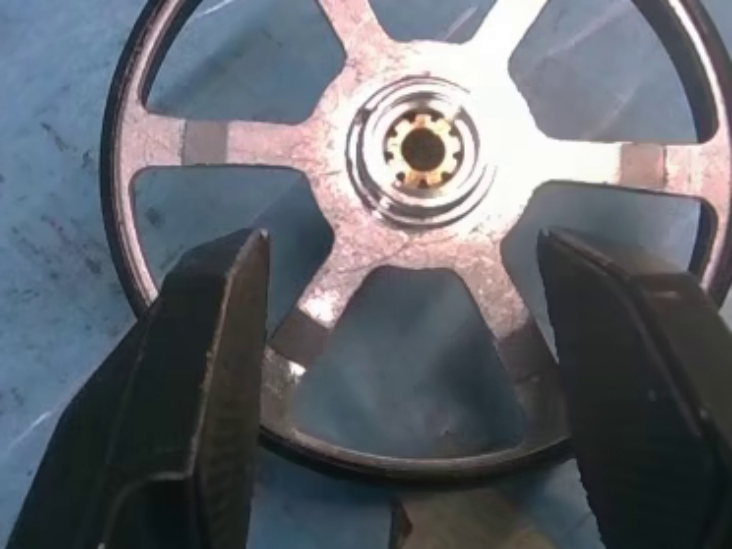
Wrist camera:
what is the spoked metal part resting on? A scuffed blue surface
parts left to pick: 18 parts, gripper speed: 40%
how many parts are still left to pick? There are 18 parts left to pick.
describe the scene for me A silver wheel-like part with spokes, a dark rim and a brass-coloured toothed centre lies on a worn blue surface. Two black gripper fingers reach in from the bottom left and bottom right, overlapping the view of the wheel. A brownish patch is partly visible at the bottom edge between them.
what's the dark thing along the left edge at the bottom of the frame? A black gripper finger
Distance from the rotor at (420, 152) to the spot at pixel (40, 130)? Approx. 69 mm
